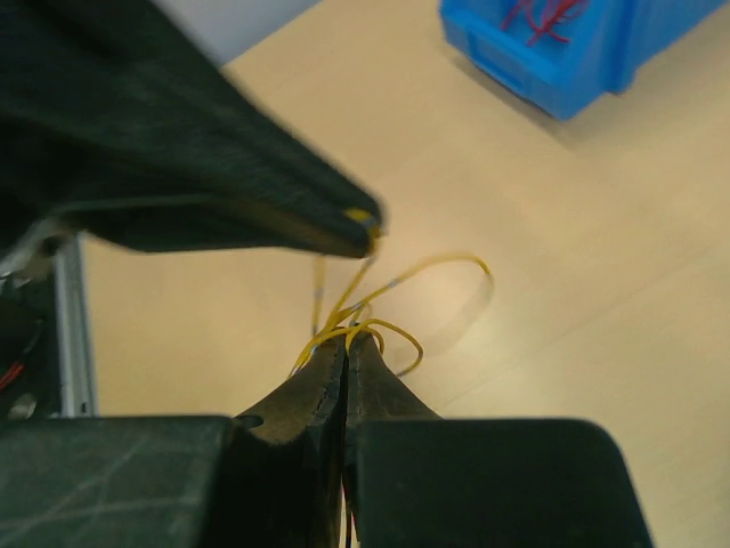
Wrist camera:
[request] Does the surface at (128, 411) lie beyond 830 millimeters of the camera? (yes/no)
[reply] No
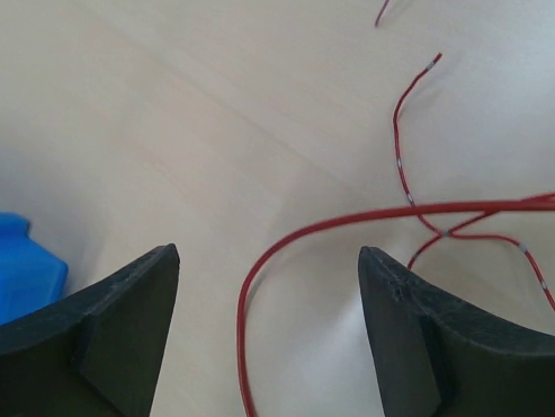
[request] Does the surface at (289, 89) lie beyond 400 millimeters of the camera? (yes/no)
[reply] No
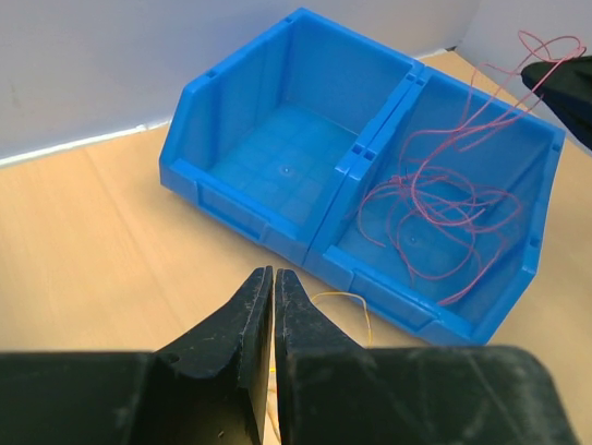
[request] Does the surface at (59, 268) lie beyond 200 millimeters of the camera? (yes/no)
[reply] Yes
